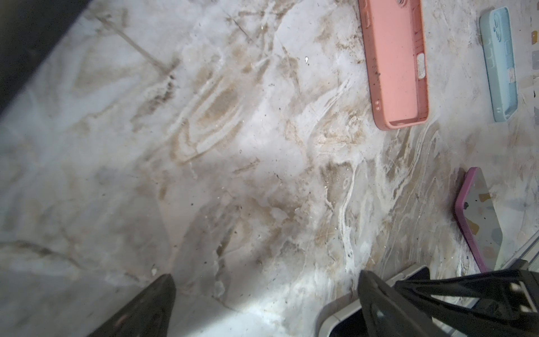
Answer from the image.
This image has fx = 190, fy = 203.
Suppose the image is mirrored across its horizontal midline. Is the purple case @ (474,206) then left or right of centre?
right
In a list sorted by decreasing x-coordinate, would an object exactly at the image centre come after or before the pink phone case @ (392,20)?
after
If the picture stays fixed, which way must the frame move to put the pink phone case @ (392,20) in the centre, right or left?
right
